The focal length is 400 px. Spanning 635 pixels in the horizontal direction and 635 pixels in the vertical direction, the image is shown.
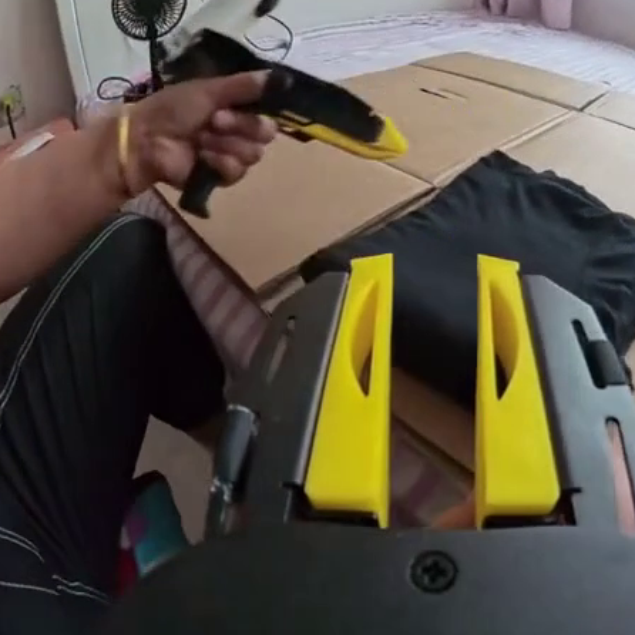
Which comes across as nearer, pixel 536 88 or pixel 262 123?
pixel 262 123

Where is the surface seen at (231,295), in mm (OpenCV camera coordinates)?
(-98, -23, 453)

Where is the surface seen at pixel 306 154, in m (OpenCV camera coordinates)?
(-0.025, -0.252, 0.597)

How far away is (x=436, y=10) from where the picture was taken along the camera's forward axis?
167.5 centimetres

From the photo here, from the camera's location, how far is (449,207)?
16.36 inches

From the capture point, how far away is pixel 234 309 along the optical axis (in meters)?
0.450

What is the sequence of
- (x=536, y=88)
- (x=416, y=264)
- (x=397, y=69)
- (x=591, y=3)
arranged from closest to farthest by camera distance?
1. (x=416, y=264)
2. (x=536, y=88)
3. (x=397, y=69)
4. (x=591, y=3)

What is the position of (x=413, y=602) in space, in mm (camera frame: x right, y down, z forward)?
(10, 38, 45)

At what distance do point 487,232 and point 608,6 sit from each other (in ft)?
7.376

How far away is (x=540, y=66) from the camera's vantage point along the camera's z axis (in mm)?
962

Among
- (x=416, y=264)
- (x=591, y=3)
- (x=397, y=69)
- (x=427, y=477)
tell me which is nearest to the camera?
(x=427, y=477)

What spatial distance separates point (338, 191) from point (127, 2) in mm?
875

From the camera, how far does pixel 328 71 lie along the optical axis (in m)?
0.990

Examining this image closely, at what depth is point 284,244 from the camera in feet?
1.451

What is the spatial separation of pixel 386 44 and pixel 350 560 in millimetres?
1548

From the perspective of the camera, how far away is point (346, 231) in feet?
1.438

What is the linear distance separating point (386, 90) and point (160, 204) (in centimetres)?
57.9

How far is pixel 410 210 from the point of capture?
1.504 ft

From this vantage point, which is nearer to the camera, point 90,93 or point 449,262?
point 449,262

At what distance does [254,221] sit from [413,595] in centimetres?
47.1

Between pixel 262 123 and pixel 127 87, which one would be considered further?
pixel 127 87

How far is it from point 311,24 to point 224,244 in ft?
4.734

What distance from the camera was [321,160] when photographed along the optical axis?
578 millimetres
